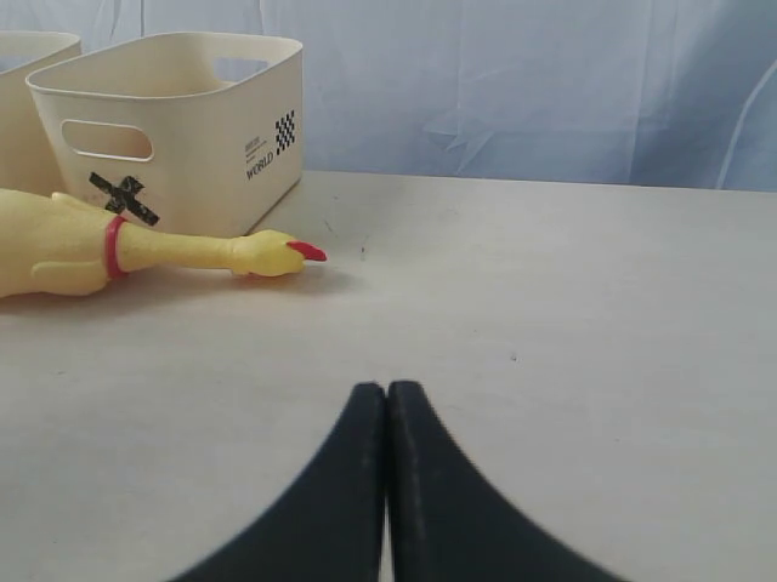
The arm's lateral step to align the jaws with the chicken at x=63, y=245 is 0.236 m left.
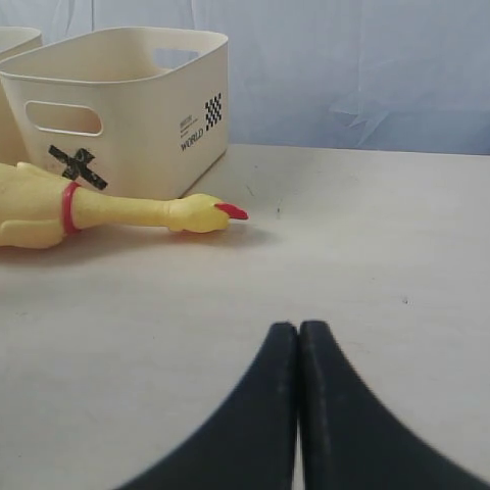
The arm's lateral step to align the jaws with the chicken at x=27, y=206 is 0.236 m left.
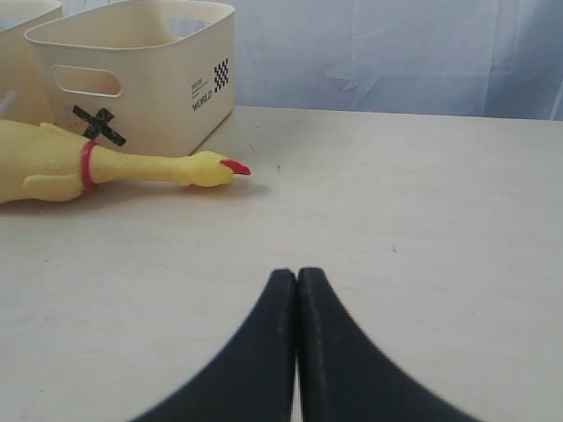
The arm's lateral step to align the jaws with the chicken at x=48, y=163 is 0.236 m left.
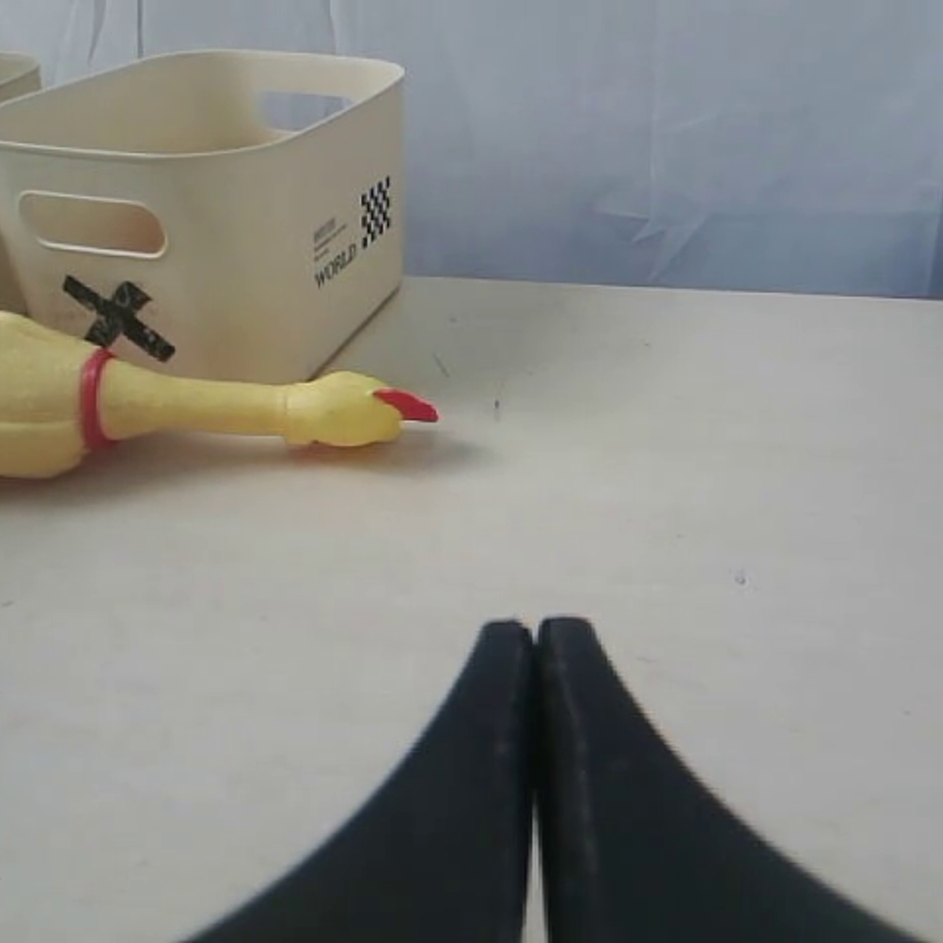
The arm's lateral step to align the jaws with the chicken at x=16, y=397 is 0.235 m left.
